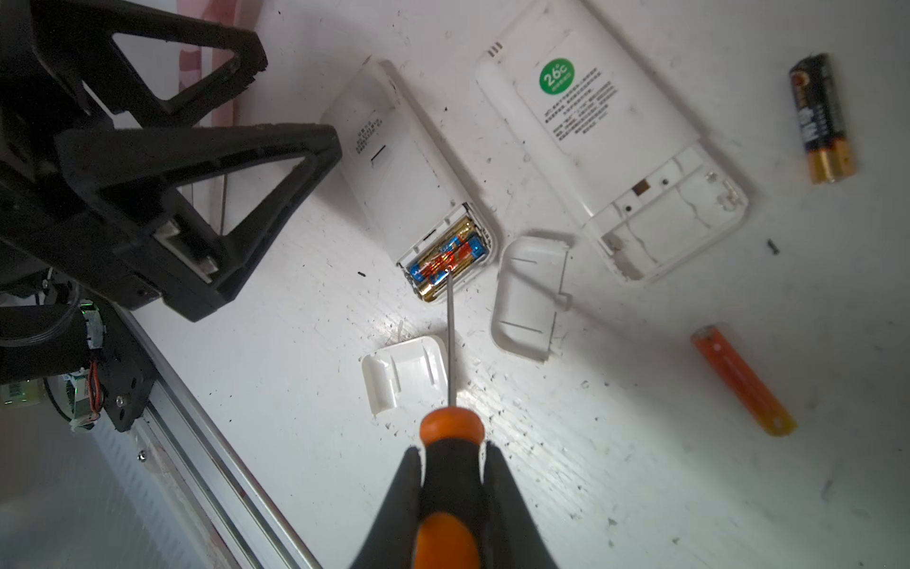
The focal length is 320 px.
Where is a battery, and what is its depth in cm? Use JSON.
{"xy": [829, 152], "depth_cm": 11.5}
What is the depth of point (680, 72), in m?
0.14
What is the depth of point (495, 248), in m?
0.17
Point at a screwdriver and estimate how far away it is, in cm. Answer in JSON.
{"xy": [453, 500], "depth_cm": 7.2}
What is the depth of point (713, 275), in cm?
13.4
